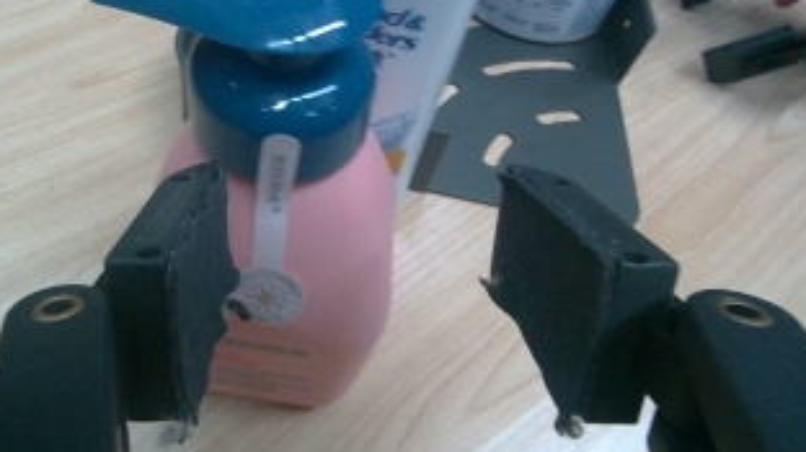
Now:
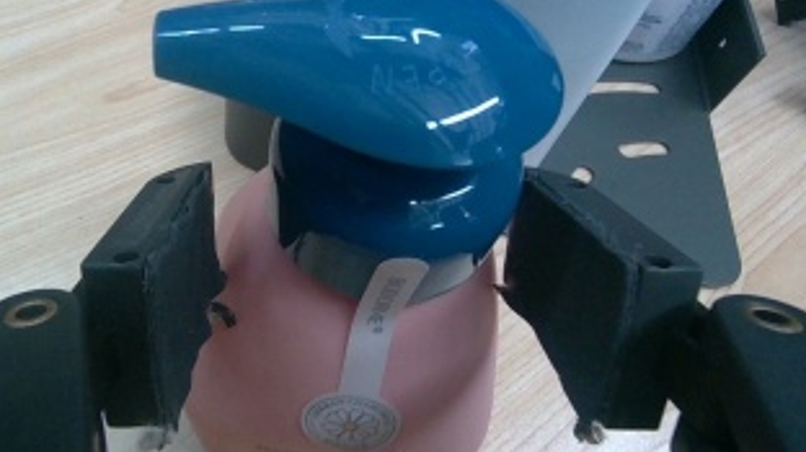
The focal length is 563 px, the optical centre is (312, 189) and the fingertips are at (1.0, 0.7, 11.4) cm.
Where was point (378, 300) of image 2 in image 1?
[271, 180]
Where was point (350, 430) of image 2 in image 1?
[265, 302]
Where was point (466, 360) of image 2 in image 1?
[357, 240]
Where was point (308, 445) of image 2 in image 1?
[241, 331]
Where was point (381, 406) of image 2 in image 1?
[287, 278]
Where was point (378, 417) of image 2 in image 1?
[286, 288]
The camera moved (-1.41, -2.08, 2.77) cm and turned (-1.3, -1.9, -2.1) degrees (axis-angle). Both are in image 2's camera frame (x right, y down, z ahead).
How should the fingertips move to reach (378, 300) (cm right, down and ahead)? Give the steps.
Same point in image 1: (271, 180)
Lens distortion: small
Corrected for the turn = (271, 180) rotated by (1.3, 1.9, 2.1) degrees = (290, 166)
Shift in y = 166 - 300 = -134 px
Pixels from centre = 166 - 189 = -23 px
Depth = (focal length · move down - pixels from centre · move ahead) / shift = (563 · (-2.08) - (-23) · 2.77) / (-134) = (-1171.04 - (-63.71)) / (-134) = -1107.33 / (-134) = 8.3 cm
Right of the camera = (x - centre x) · depth / focal length = (378 - 312) · 8.3 / 563 = 1.0 cm
Down from the camera = (y - centre y) · depth / focal length = (300 - 189) · 8.3 / 563 = 1.6 cm
From the fingertips = (right, down, depth) - fingertips = (1.0, 1.6, 8.3) - (1.0, 0.7, 11.4) = (0.0, 0.9, -3.1) cm
Would the fingertips close on that exact spot? maybe
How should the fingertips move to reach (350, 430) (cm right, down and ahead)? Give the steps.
Same point in image 1: (265, 302)
Lens distortion: small
Corrected for the turn = (265, 302) rotated by (1.3, 1.9, 2.1) degrees = (280, 287)
Shift in y = 287 - 430 = -143 px
Pixels from centre = 287 - 189 = 98 px
Depth = (focal length · move down - pixels from centre · move ahead) / shift = (563 · (-2.08) - 98 · 2.77) / (-143) = (-1171.04 - 271.46) / (-143) = -1442.5 / (-143) = 10.1 cm
Right of the camera = (x - centre x) · depth / focal length = (350 - 312) · 10.1 / 563 = 0.7 cm
Down from the camera = (y - centre y) · depth / focal length = (430 - 189) · 10.1 / 563 = 4.3 cm
From the fingertips = (right, down, depth) - fingertips = (0.7, 4.3, 10.1) - (1.0, 0.7, 11.4) = (-0.3, 3.6, -1.3) cm
Would the fingertips close on that exact spot? no
